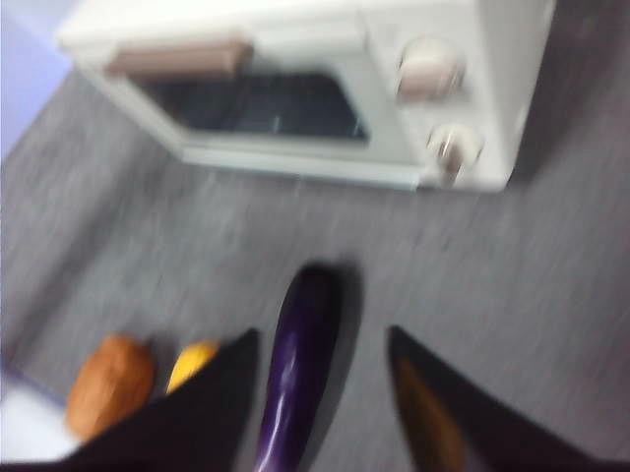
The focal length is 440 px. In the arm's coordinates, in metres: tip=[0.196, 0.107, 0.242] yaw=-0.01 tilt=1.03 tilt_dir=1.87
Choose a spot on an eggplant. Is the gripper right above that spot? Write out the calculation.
Eggplant: pixel (296, 380)
Where the gripper would land: (472, 451)
Error right in the image ≈ -0.107 m
Error up in the image ≈ 0.045 m
Image right, in the arm's axes = (cos(yaw), sin(yaw)) = (cos(-0.01), sin(-0.01)) = (1.000, -0.010)
Image up, in the arm's axes = (-sin(yaw), cos(yaw)) = (0.010, 1.000)
Move = error right × image right + error up × image up = -0.107 × (1.000, -0.010) + 0.045 × (0.010, 1.000) = (-0.107, 0.046) m
Goal = tip + move = (0.196, 0.107) + (-0.107, 0.046) = (0.089, 0.153) m
Length of the move = √((-0.107)² + 0.046²) = 0.116 m
Lined up (within 0.02 m)? 0.116 ≥ 0.02, so no
